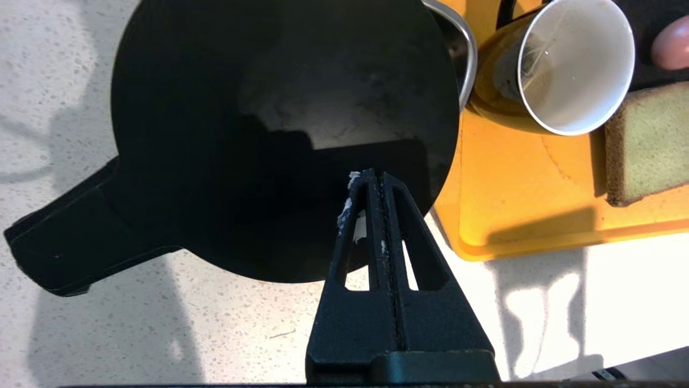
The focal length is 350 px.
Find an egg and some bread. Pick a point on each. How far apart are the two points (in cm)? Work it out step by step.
Egg: at (673, 43), depth ≈ 30.1 cm
Bread: at (645, 139), depth ≈ 32.4 cm
Gap across the image ≈ 8.1 cm
Depth gap = 32.4 - 30.1 = 2.3 cm
Distance = √(gap across the image² + depth gap²) = √(8.1² + 2.3²) = 8.4 cm
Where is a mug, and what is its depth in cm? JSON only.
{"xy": [570, 69], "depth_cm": 26.4}
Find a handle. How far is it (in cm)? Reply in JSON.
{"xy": [64, 248], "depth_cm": 11.9}
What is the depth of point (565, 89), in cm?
27.0
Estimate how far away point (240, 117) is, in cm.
11.6
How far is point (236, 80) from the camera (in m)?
0.11
